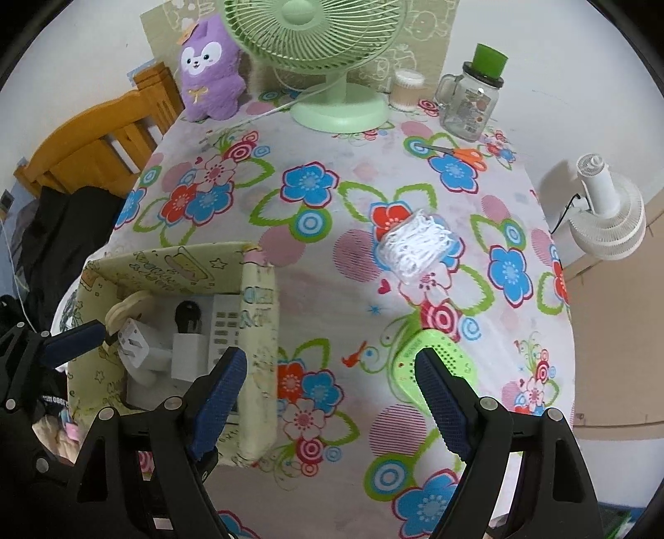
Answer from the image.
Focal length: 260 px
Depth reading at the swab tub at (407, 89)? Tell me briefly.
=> Around 34.0cm.
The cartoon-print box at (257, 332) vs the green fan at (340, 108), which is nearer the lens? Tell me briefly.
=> The cartoon-print box is in front.
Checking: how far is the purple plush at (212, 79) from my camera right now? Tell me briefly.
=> It's 30.1cm away.
